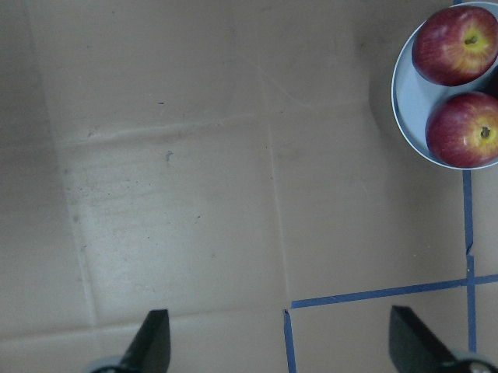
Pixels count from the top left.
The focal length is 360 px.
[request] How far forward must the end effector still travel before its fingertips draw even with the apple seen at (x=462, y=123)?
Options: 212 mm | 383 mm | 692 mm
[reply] 212 mm
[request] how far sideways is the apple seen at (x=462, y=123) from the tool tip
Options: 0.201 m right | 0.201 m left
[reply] 0.201 m right
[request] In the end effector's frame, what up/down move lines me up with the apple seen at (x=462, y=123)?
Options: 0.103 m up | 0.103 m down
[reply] 0.103 m up
